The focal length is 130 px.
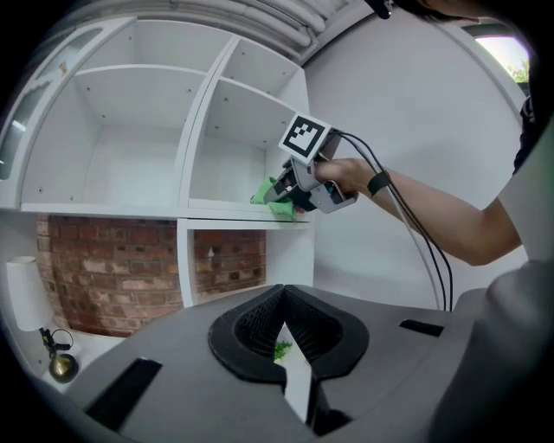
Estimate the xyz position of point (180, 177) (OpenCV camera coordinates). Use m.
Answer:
(-0.161, -0.067, 0.175)

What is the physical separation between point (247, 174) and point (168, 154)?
11.54 inches

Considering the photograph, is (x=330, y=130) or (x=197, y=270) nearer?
(x=330, y=130)

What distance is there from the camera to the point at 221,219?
21.4 centimetres

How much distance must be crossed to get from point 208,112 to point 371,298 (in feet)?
2.759

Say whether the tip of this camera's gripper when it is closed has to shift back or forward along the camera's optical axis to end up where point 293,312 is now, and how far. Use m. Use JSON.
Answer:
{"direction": "back", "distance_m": 0.021}

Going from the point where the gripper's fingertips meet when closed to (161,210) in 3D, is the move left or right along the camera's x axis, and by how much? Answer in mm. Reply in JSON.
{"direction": "left", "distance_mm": 189}

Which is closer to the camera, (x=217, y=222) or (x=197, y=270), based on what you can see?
(x=217, y=222)

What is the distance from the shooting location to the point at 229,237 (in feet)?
1.666

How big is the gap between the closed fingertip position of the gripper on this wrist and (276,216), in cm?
17.7

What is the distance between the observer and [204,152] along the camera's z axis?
0.396 m

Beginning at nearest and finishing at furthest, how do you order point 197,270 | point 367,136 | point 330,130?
point 330,130
point 197,270
point 367,136

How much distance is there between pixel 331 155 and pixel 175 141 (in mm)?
494

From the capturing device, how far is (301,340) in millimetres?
77

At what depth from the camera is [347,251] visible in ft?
1.838

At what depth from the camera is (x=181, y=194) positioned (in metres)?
0.176

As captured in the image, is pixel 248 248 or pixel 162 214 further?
pixel 248 248

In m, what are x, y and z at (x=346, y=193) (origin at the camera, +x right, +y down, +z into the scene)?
(0.114, -0.045, 0.213)

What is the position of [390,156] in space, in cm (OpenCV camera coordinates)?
(43.7, -25.2, 40.2)

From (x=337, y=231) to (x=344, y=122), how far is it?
57.8 centimetres

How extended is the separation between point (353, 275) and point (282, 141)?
59.9 cm

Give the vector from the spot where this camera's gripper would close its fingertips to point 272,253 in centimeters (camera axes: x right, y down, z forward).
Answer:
(-4.0, 7.2, 35.5)

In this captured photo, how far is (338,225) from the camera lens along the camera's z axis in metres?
0.611

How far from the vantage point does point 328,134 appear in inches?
6.72

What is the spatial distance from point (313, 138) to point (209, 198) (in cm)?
37.9

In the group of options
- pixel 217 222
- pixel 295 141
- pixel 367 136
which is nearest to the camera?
pixel 295 141

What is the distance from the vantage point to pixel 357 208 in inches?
20.79
